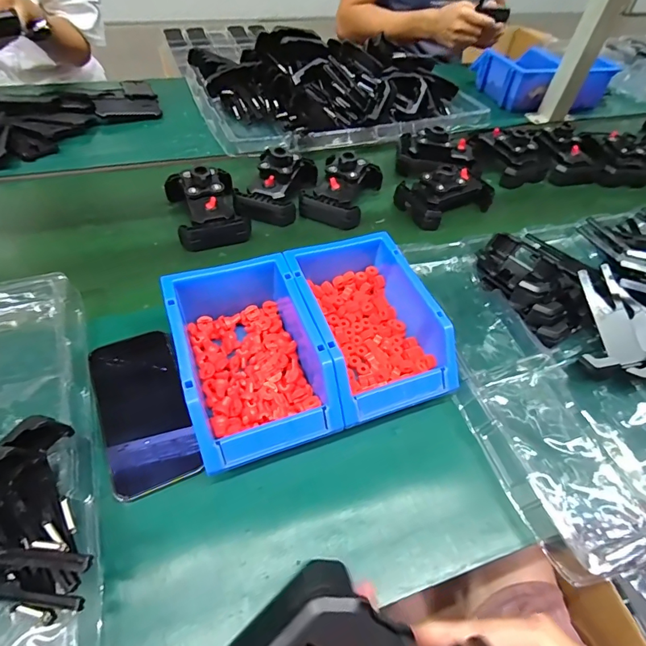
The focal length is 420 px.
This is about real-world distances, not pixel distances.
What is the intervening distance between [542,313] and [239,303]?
328mm

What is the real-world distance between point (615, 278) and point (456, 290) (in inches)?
6.75

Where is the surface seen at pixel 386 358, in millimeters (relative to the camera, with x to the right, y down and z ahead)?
(66, 37, 438)

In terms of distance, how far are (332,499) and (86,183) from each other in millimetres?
804

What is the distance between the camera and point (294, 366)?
0.42 meters

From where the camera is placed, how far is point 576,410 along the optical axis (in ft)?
1.41

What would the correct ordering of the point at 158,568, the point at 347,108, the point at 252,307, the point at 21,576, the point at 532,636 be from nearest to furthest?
the point at 532,636 < the point at 21,576 < the point at 158,568 < the point at 252,307 < the point at 347,108

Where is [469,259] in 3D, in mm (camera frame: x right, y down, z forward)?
(188, -81, 540)

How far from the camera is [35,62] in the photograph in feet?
3.30

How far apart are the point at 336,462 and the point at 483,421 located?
143mm

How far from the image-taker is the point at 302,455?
0.39 metres

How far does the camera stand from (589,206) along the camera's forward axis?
0.73m

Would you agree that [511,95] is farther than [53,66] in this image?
No

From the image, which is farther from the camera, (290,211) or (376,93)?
(376,93)

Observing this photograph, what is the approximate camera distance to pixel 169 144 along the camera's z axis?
73.4cm

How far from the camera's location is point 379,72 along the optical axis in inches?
31.57

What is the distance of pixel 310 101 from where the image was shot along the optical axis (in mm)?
720

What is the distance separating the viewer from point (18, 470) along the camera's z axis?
32.7cm

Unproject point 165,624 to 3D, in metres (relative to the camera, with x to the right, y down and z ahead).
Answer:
(-0.113, 0.217, 0.303)

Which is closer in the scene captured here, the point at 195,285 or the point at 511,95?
the point at 195,285

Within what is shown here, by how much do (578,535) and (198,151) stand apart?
70.9 cm

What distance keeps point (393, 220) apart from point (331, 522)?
0.43 metres

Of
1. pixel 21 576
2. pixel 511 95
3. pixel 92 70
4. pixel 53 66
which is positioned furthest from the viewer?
pixel 92 70
